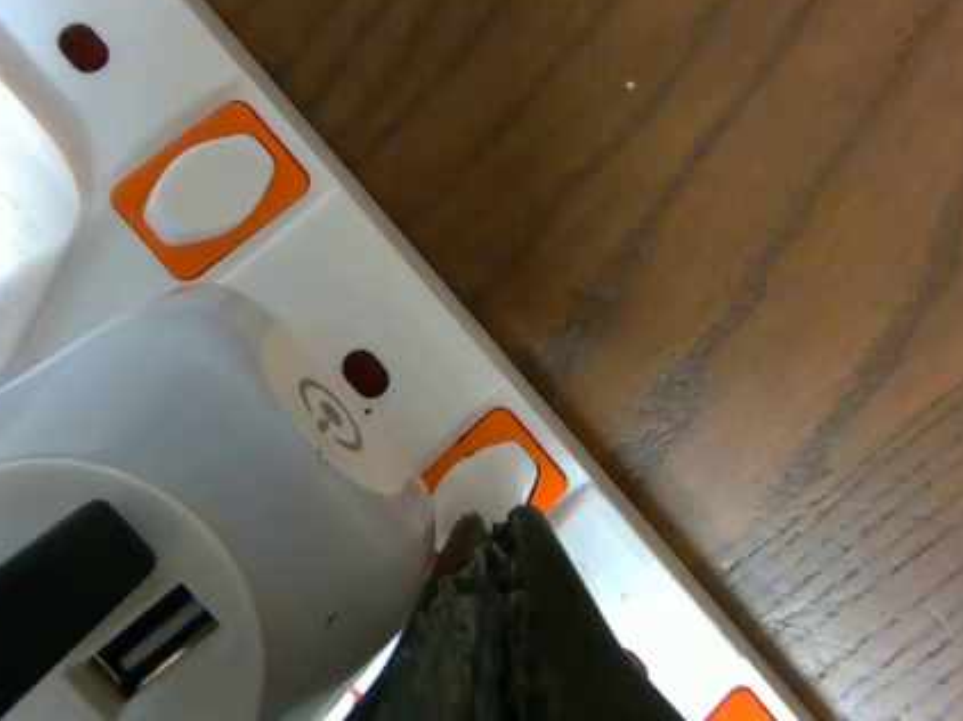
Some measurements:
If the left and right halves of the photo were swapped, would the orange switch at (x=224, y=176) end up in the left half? no
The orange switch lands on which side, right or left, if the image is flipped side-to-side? right
